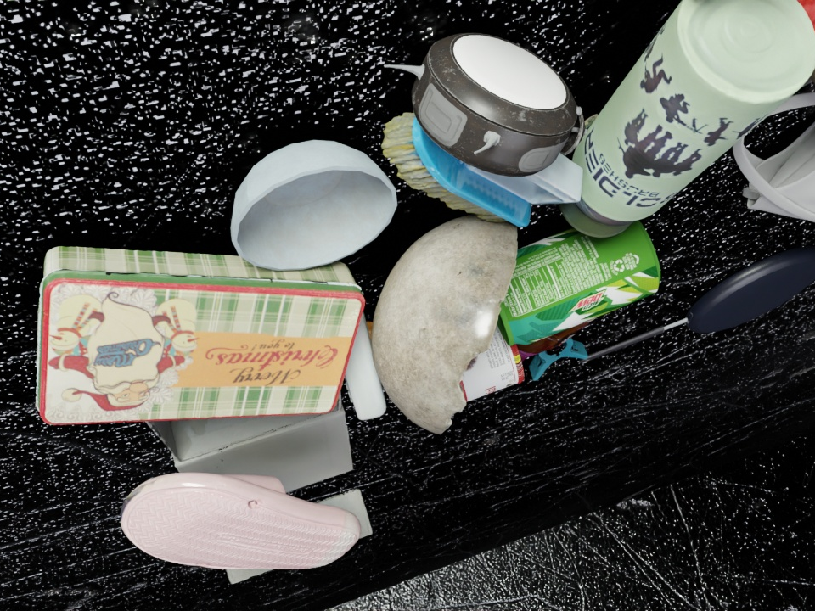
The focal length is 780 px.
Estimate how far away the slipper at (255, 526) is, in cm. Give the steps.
Opposite edges: (120, 520), (359, 521)
True size across the view ≈ 21.4 cm
Size in pixels = √((359 − 120)² + (521 − 520)²) = 239 px
Depth = focal length × true size ÷ size in pixels = 780 × 21.4 ÷ 239 = 69.8 cm
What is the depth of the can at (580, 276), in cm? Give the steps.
Opposite edges: (500, 312), (657, 254)
True size across the view ≈ 15.0 cm
Size in pixels = √((657 − 500)² + (312 − 254)²) = 167 px
Depth = focal length × true size ÷ size in pixels = 780 × 15.0 ÷ 167 = 70.1 cm
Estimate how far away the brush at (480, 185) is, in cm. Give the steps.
Opposite edges: (382, 144), (579, 199)
True size across the view ≈ 13.0 cm
Size in pixels = √((579 − 382)² + (199 − 144)²) = 205 px
Depth = focal length × true size ÷ size in pixels = 780 × 13.0 ÷ 205 = 49.5 cm
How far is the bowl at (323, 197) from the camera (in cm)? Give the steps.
Opposite edges: (232, 205), (397, 204)
True size across the view ≈ 10.4 cm
Size in pixels = √((397 − 232)² + (205 − 204)²) = 165 px
Depth = focal length × true size ÷ size in pixels = 780 × 10.4 ÷ 165 = 49.2 cm
